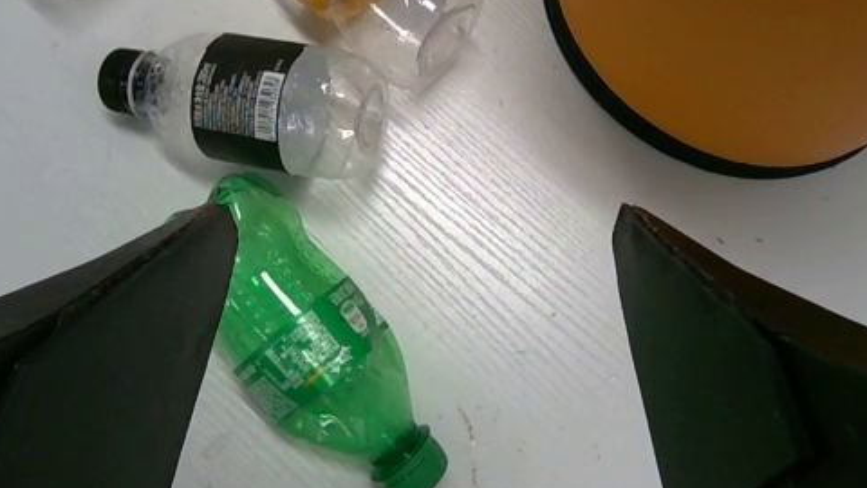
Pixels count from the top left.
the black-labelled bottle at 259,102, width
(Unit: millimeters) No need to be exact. 56 mm
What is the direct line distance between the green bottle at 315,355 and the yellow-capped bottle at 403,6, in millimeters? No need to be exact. Best guess: 162 mm.
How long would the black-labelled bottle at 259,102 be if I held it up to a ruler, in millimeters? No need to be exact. Probably 138 mm.
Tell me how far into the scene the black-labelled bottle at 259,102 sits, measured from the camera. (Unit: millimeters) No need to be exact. Roughly 303 mm.
